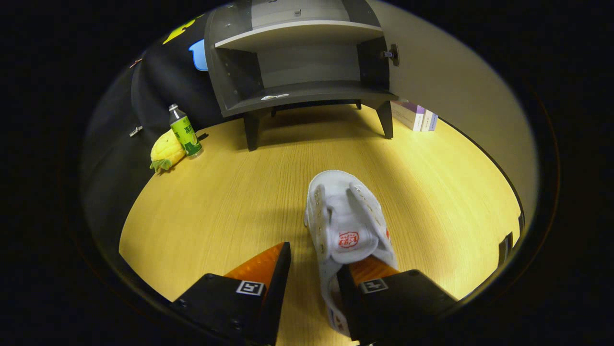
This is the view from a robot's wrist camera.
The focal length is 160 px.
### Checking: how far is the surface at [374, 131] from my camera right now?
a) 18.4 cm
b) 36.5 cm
b

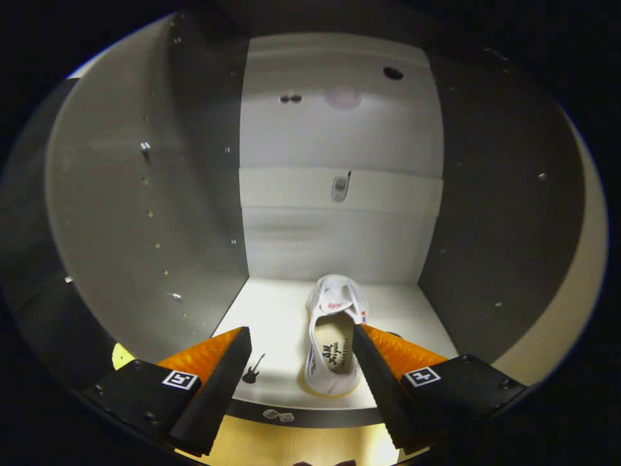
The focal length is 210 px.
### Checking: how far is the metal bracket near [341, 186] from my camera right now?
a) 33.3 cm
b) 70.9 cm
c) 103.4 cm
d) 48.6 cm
a

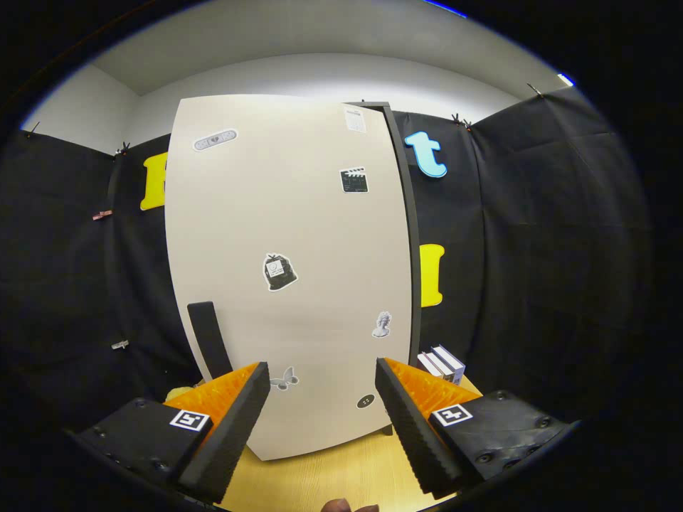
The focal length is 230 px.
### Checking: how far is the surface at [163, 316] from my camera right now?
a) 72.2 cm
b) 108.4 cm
a

